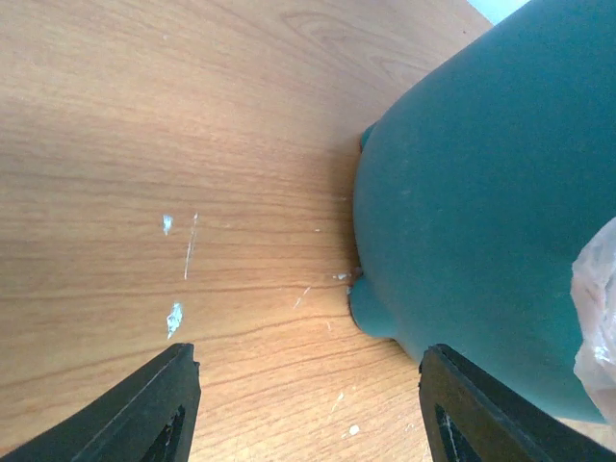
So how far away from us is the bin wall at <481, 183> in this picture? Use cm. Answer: Approximately 13.0 centimeters
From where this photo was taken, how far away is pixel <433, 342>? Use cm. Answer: Approximately 15.9 centimeters
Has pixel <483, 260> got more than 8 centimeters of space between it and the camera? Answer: Yes
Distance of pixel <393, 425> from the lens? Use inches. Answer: Approximately 8.2 inches
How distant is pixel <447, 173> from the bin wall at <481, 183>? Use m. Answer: Approximately 0.015 meters
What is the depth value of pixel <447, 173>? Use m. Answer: Approximately 0.141 meters
